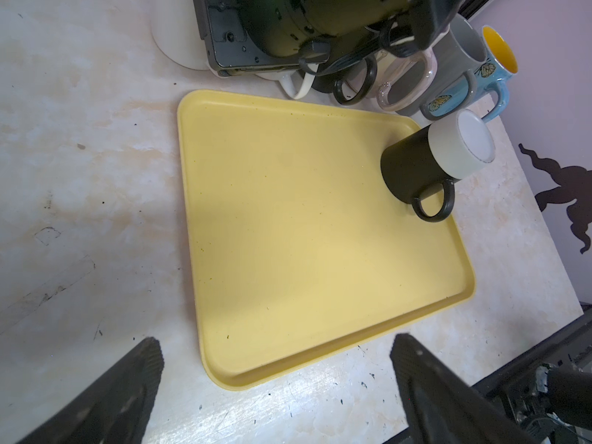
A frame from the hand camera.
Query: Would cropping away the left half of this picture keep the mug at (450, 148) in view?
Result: yes
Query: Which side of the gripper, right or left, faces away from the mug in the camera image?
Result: left
